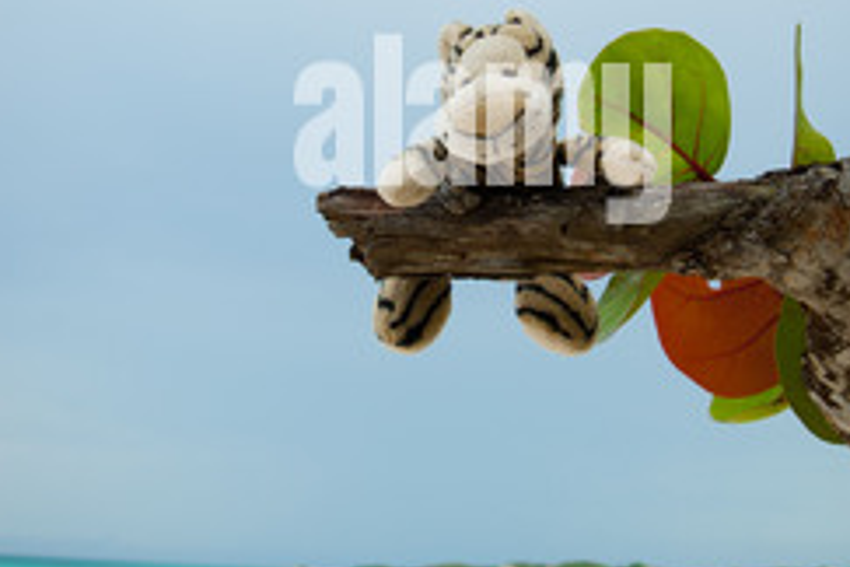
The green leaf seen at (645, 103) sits four feet from the camera.
